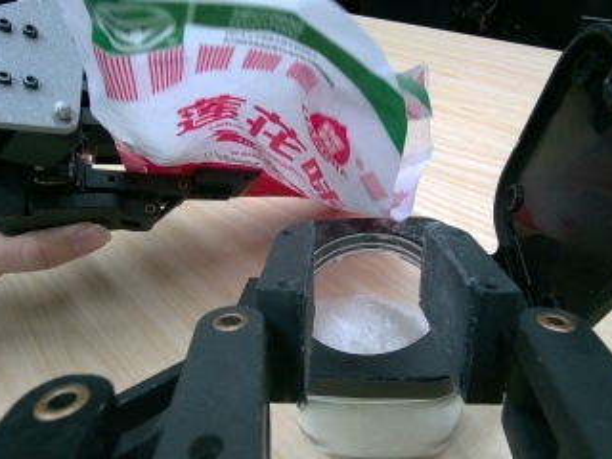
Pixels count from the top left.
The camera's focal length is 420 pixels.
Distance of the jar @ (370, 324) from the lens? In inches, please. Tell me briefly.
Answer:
The jar @ (370, 324) sits 6.2 inches from the camera.
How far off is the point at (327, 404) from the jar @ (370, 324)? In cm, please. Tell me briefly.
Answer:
The actual distance between the jar @ (370, 324) and the point at (327, 404) is close to 3.3 centimetres.
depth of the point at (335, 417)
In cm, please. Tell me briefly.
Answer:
From where the picture was taken, the point at (335, 417) is about 15.0 centimetres away.
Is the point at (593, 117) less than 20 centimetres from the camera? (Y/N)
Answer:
Y
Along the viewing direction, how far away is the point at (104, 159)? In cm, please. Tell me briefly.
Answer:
Relative to the camera, the point at (104, 159) sits at a depth of 21.6 centimetres.
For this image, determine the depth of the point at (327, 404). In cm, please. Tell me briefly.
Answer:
Relative to the camera, the point at (327, 404) sits at a depth of 14.2 centimetres.
